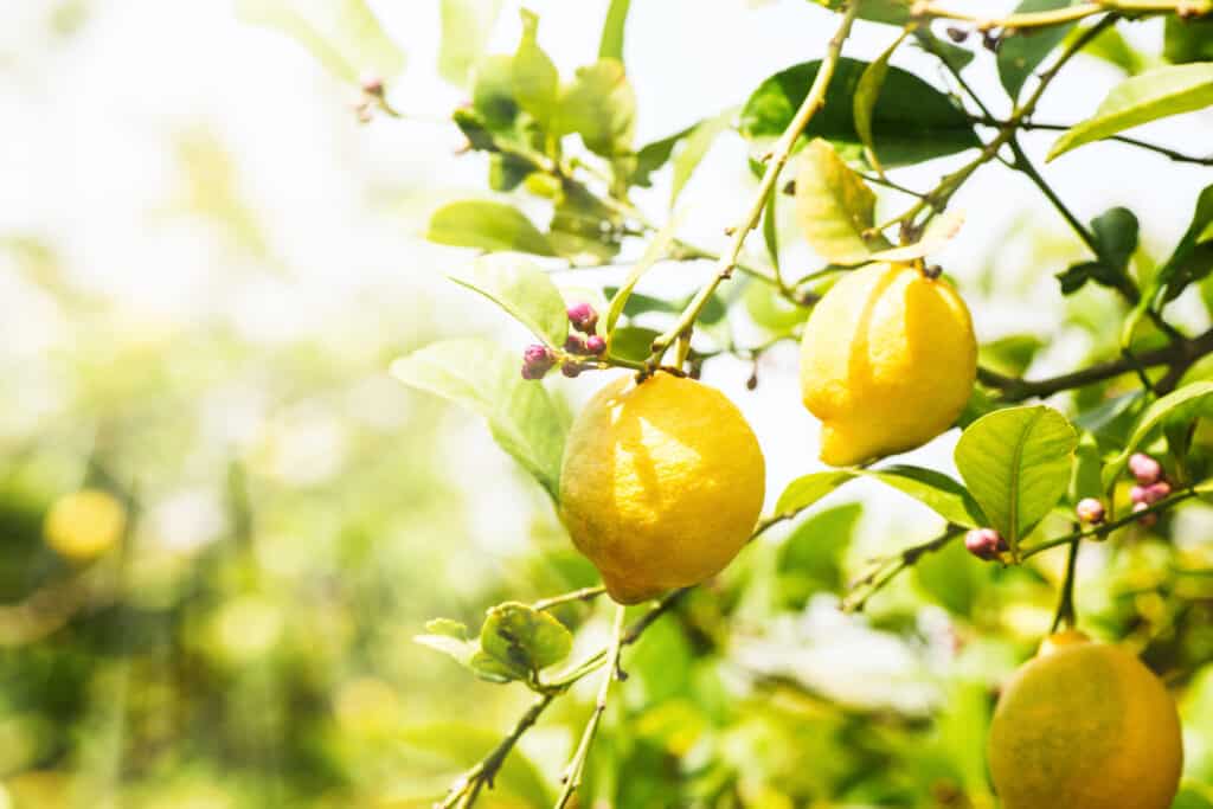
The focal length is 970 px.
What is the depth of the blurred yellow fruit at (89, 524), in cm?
281.4
